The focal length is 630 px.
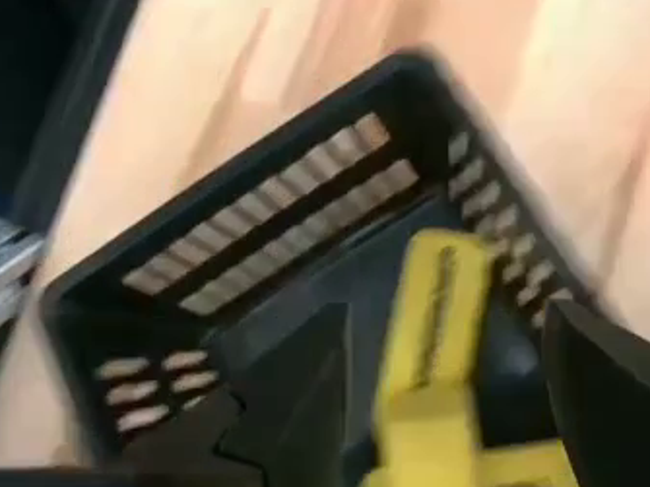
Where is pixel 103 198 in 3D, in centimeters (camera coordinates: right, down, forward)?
(-7.6, -1.6, 23.0)

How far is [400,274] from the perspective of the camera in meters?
0.190

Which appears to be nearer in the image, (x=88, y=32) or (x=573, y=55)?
(x=573, y=55)

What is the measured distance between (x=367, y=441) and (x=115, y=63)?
16.0cm

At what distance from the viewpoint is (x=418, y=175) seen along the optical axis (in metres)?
0.181

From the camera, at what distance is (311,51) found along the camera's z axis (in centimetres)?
21.2

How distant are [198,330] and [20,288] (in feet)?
0.230

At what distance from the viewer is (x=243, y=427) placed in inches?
2.64

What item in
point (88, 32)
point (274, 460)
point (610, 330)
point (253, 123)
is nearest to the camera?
point (274, 460)

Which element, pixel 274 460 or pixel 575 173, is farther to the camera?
pixel 575 173

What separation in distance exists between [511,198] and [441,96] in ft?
0.096

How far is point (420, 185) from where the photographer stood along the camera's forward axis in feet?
0.608

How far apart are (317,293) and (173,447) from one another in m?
0.136

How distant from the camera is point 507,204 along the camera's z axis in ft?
0.470

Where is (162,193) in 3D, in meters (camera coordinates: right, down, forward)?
(-0.055, -0.017, 0.223)

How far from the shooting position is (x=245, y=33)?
0.222 m

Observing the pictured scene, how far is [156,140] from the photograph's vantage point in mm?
227
